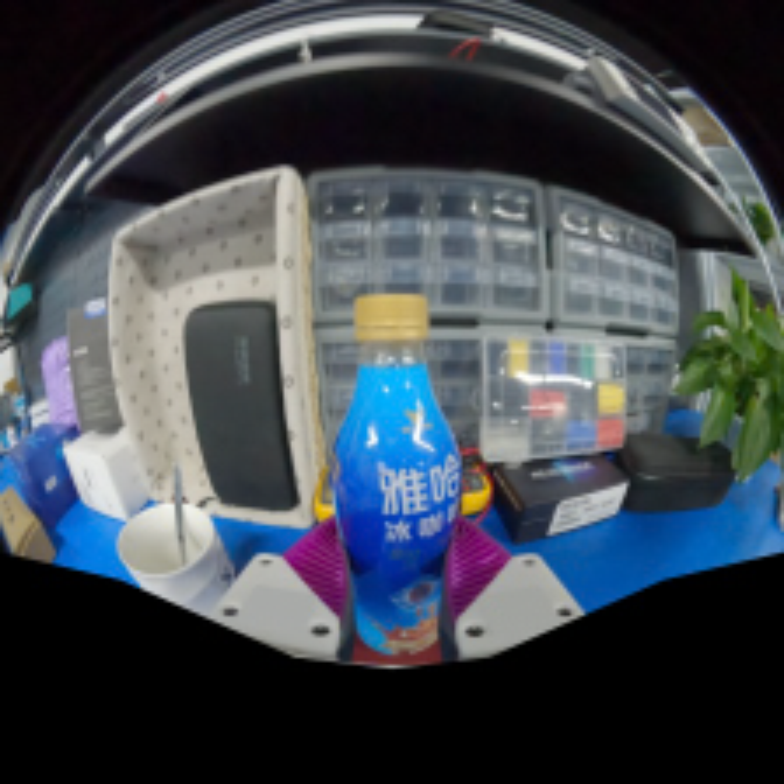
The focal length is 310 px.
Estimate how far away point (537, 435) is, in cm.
29.9
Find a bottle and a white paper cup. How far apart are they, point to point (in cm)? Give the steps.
Bottle: at (397, 474), depth ≈ 9.6 cm
White paper cup: at (159, 544), depth ≈ 15.5 cm
Difference in the image plane ≈ 20.2 cm
Depth difference = 15.5 - 9.6 = 5.9 cm
Straight-line distance = sqrt(difference in the image plane^2 + depth difference^2) = sqrt(20.2^2 + 5.9^2) = 21.0 cm
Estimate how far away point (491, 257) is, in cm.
31.3
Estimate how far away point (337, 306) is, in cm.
32.7
